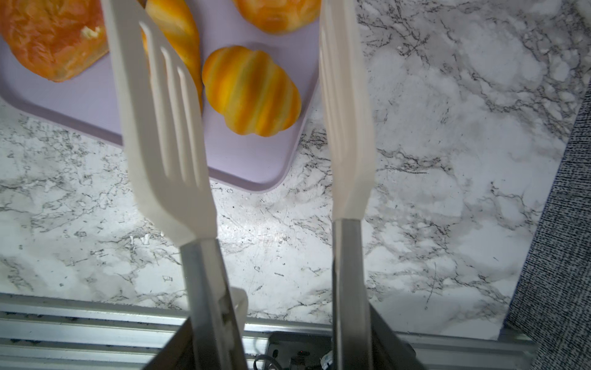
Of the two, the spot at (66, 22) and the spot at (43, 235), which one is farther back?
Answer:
spot at (43, 235)
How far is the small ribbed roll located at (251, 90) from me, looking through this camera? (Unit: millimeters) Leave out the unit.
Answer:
167
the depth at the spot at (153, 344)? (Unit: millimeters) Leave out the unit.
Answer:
238
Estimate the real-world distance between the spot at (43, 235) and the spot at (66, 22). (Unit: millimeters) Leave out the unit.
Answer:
189
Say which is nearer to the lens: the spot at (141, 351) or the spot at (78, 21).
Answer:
spot at (78, 21)
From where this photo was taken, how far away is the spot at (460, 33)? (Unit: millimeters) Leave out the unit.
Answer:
227
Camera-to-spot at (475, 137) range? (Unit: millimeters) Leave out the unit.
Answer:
248
